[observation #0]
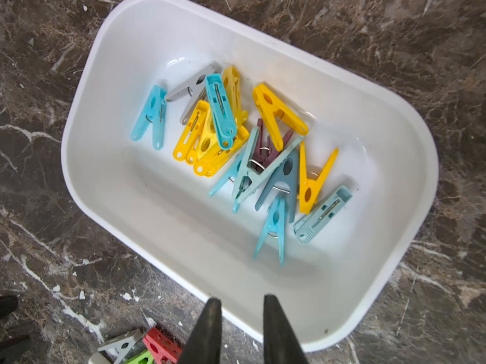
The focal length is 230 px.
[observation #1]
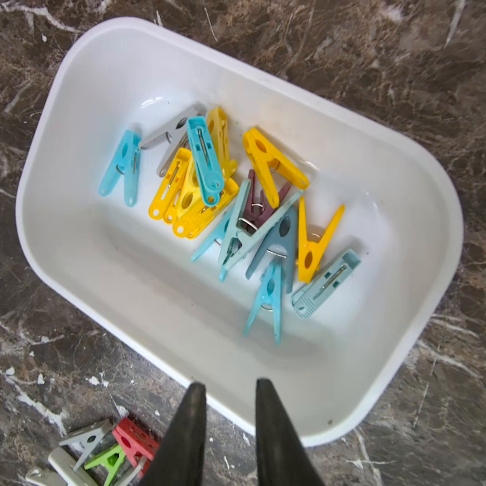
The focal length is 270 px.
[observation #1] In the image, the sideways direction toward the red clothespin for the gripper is left.
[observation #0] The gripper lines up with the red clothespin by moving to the left.
